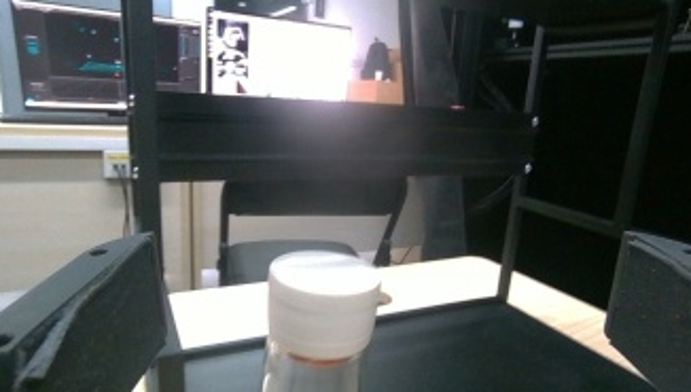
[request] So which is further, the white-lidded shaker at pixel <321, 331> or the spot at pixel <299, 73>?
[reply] The spot at pixel <299, 73> sits farther back.
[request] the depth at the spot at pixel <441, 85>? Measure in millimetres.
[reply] That's 1713 mm.
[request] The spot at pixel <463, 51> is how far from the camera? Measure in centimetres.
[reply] About 167.2 cm from the camera.
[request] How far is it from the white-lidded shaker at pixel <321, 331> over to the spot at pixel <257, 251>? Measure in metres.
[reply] That's roughly 1.269 m.
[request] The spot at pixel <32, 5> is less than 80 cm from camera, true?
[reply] No
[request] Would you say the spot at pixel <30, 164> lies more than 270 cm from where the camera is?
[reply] No
